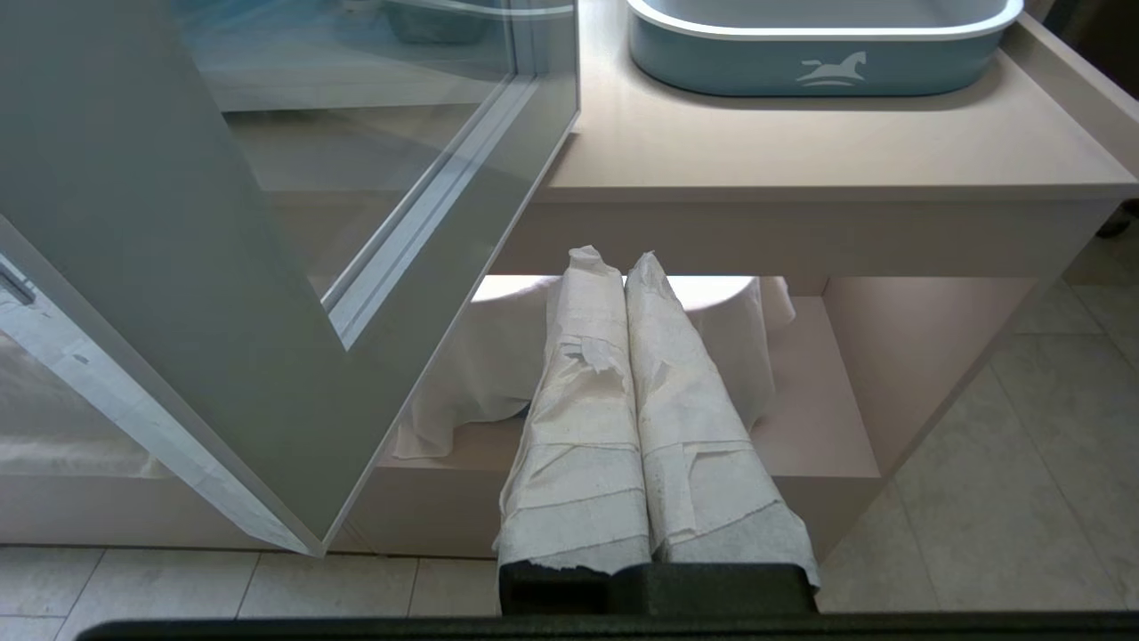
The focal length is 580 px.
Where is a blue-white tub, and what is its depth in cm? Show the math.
Position in the image: (824, 44)
Endpoints: (628, 48), (997, 48)
Apparent span = 997 - 628 = 369 px
Actual span: about 32.0 cm
Depth = focal length * actual span / apparent span = 580 * 32.0 / 369 = 50.3 cm
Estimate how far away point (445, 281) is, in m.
0.306
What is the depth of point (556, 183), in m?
0.445
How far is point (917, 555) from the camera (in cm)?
112.4
